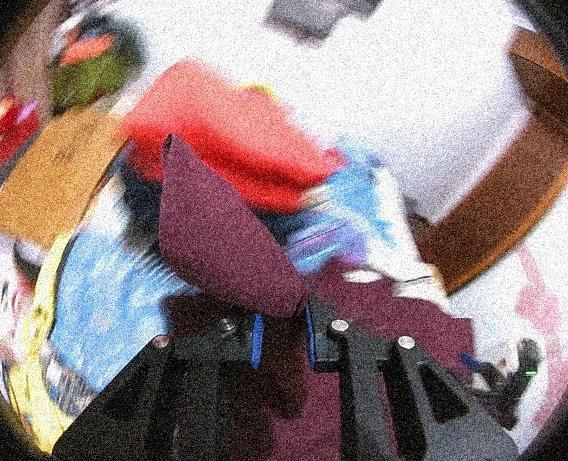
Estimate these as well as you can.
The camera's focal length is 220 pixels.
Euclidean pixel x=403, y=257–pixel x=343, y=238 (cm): 29
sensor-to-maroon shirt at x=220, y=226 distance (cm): 7
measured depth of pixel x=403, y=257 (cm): 59
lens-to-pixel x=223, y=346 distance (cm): 7
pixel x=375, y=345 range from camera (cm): 7
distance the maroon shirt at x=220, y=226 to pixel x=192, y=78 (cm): 23
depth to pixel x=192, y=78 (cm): 19
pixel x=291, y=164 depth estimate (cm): 22
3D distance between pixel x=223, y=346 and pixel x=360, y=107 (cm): 156
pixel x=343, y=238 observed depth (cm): 43
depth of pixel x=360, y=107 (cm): 125
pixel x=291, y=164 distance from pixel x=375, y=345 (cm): 19
